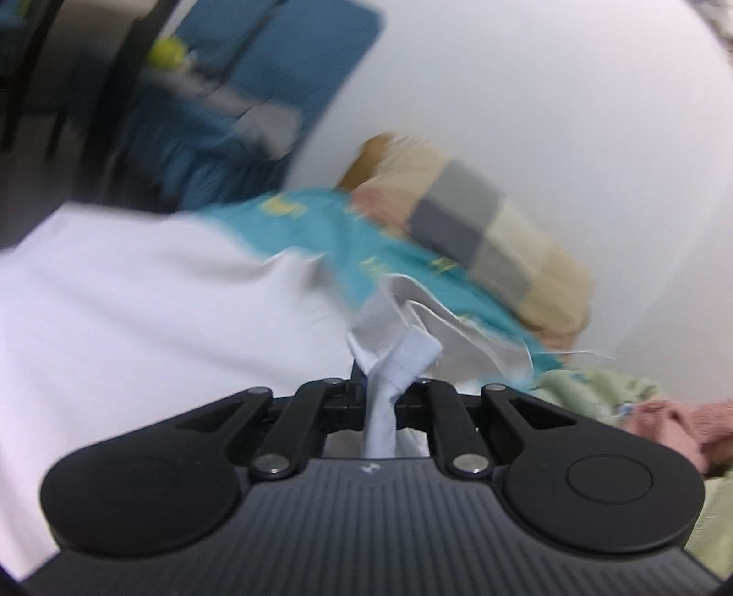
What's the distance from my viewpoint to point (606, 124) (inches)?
30.3

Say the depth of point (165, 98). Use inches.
23.7

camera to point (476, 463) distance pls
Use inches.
2.3

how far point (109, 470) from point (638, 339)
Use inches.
49.4

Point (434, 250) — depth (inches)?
27.1

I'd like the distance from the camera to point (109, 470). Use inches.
1.8

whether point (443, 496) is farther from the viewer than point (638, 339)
no

